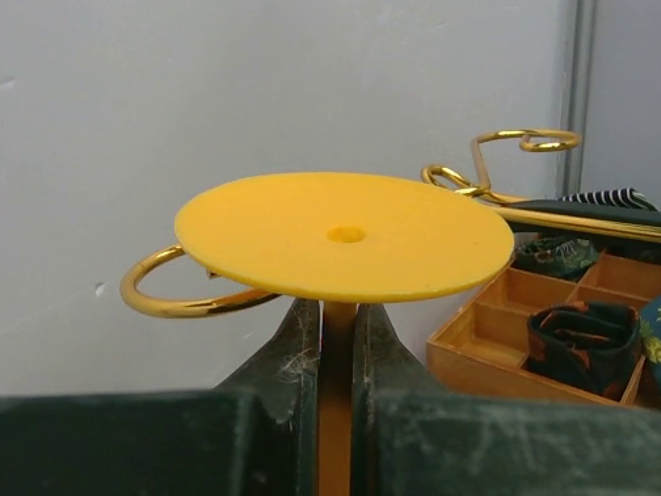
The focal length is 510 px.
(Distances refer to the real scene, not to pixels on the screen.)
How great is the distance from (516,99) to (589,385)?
0.35 meters

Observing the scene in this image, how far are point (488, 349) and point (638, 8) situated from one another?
49.6cm

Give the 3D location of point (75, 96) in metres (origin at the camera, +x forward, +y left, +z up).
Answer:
(0.236, 0.116, 0.069)

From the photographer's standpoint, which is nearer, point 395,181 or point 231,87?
point 395,181

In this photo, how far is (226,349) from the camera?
0.33 m

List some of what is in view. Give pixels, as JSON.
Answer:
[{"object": "yellow-orange wine glass", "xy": [344, 236]}]

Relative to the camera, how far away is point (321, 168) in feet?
1.22

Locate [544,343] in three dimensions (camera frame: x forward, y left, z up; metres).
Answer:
(0.426, -0.180, -0.080)

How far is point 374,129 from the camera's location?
0.41 meters

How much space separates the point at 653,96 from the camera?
68.3 cm

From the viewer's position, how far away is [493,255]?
0.11 m

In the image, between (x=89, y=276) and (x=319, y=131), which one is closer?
(x=89, y=276)

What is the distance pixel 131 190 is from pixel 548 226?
7.84 inches

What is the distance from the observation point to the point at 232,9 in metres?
0.29

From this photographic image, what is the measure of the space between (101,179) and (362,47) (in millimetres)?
220

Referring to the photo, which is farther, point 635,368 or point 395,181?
point 635,368

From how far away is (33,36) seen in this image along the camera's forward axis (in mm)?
219

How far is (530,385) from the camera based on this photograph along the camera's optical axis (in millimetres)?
434
